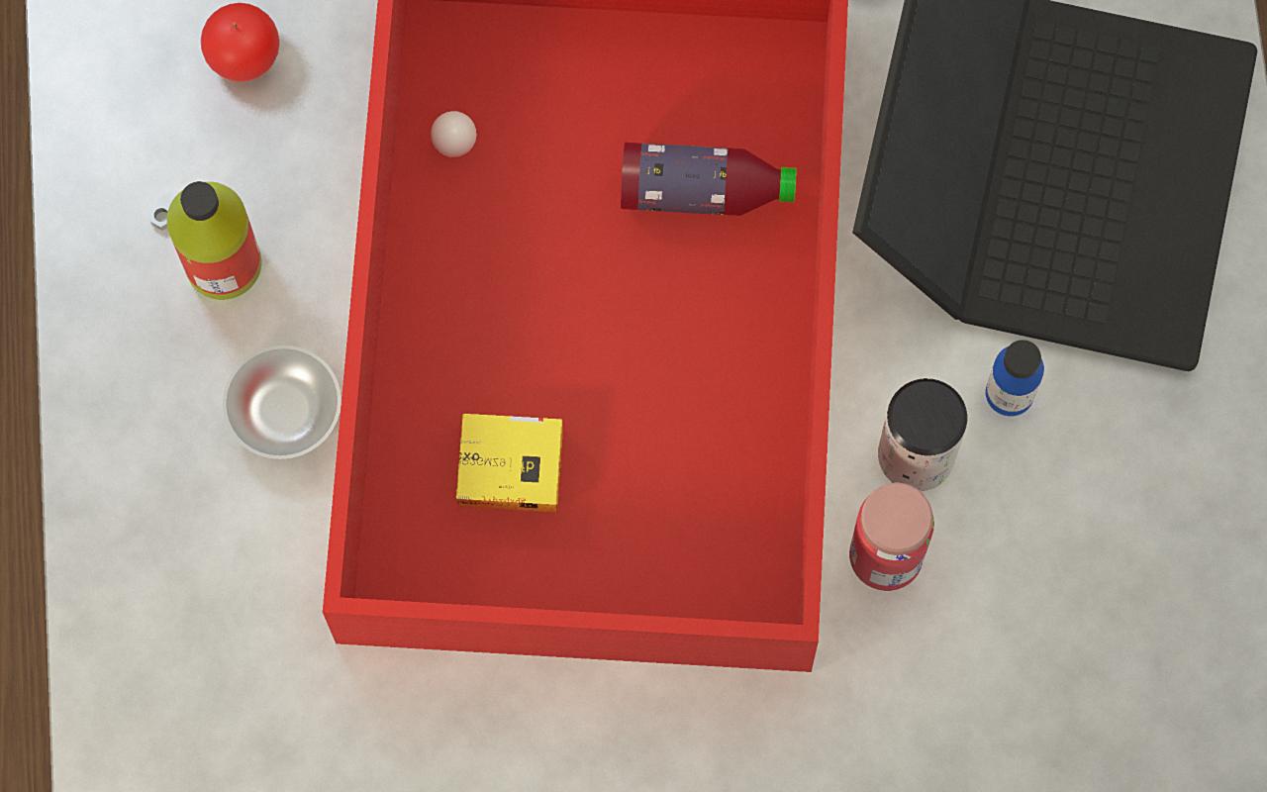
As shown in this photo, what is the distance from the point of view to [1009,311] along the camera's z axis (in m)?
2.84

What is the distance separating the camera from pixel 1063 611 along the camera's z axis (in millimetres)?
2776

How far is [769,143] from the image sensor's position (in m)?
2.89

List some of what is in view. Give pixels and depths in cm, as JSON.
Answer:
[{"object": "bottle", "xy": [1015, 378], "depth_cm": 274.3}, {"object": "bowl", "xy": [281, 402], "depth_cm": 282.7}]

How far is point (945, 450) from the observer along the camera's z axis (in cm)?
269.3

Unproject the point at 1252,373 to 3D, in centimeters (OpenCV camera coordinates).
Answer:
(53.2, -1.9, 283.4)

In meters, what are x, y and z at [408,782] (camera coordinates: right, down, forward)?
(-0.187, 0.321, 2.737)

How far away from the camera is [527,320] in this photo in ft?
9.34

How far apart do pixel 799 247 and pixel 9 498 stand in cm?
121.2

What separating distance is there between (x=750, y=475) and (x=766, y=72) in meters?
0.37

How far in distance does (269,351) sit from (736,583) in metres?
0.45

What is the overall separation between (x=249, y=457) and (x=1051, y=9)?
80.8 cm

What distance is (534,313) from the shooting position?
2850 mm

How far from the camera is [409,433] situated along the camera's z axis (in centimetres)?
281.9

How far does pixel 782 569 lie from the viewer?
278.4cm
